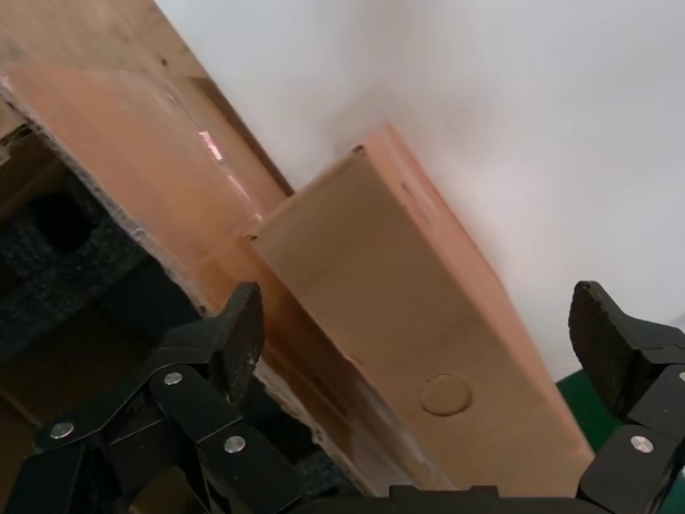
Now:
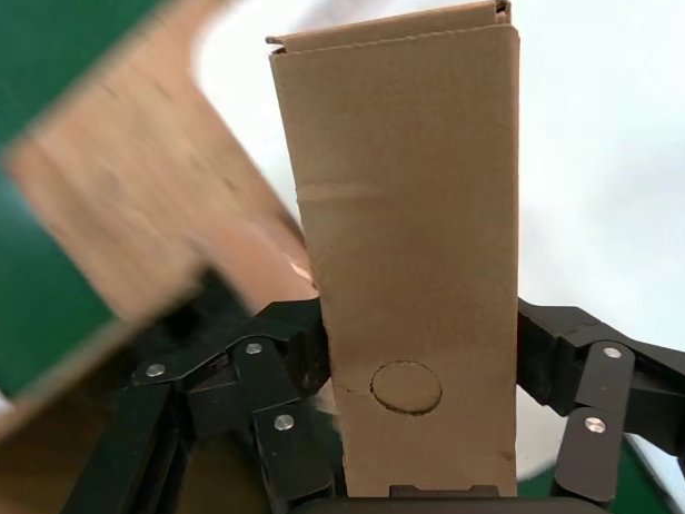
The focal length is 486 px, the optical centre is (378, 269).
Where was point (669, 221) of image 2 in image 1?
out of view
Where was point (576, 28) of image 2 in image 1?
out of view
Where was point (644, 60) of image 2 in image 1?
out of view
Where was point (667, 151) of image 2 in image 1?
out of view
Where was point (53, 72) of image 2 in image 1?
out of view
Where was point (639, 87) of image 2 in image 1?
out of view
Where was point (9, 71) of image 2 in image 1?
out of view
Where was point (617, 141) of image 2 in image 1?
out of view
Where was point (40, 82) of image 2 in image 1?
out of view
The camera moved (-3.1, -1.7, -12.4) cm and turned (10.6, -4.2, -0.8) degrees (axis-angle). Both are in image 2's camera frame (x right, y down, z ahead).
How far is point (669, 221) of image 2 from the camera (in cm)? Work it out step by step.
Same point in image 1: out of view, so can't triangulate
Depth by eye ≈ 44.1 cm
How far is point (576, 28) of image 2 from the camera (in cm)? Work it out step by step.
Same point in image 1: out of view, so can't triangulate
Depth by eye ≈ 41.6 cm
